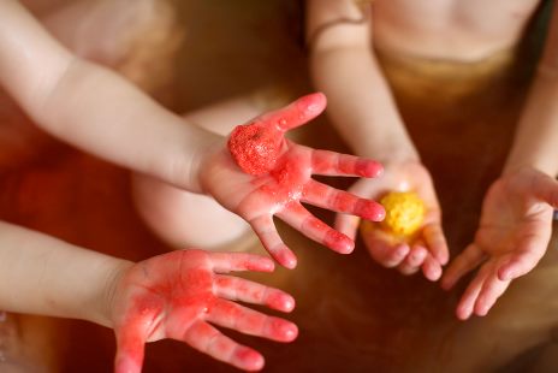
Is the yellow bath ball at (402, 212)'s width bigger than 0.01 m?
Yep
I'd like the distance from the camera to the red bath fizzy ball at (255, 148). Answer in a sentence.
The camera is separated from the red bath fizzy ball at (255, 148) by 0.637 m.
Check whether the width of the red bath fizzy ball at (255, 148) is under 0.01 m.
Nope
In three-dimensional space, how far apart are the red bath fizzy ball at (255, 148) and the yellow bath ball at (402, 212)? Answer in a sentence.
The yellow bath ball at (402, 212) lies at a distance from the red bath fizzy ball at (255, 148) of about 0.124 m.
